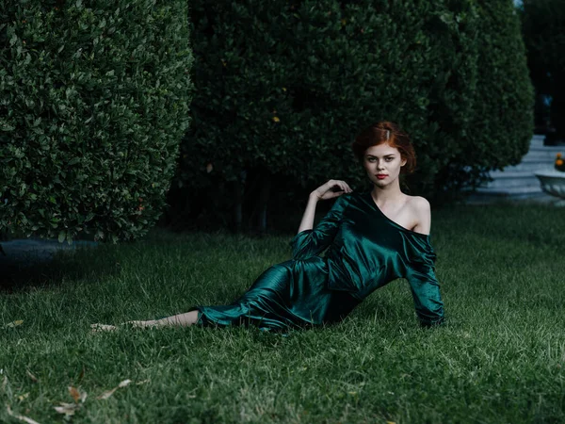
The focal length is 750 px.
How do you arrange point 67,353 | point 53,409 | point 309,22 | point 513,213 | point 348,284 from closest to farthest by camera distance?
point 53,409, point 67,353, point 348,284, point 309,22, point 513,213

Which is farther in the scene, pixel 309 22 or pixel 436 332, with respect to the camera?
pixel 309 22

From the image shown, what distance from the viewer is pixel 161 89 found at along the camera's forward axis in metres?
4.54

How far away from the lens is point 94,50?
413cm

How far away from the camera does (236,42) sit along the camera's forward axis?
19.6 ft

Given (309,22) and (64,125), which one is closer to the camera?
(64,125)

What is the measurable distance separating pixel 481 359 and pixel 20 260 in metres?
3.82

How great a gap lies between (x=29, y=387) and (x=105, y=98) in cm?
193

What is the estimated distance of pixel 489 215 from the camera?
9.05m

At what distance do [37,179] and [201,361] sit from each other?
1.63 meters

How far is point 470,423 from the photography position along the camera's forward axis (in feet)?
8.22

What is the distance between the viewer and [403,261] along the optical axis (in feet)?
11.9

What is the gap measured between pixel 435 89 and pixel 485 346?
446 centimetres

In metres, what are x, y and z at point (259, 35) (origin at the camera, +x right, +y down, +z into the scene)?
(-0.18, -1.39, 5.92)

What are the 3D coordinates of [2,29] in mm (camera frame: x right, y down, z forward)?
(-1428, -929, 3840)

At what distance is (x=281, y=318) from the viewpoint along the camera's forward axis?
12.0 feet

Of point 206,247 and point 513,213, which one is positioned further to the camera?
point 513,213

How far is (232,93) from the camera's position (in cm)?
592

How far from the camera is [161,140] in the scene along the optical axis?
4.59 metres

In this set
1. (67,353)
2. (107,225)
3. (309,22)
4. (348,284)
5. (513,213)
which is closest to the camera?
(67,353)

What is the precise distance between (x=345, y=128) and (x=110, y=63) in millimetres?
2527

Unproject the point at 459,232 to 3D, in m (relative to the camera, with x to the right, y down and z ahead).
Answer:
(1.77, 0.20, 7.55)

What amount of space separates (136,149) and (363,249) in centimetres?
156
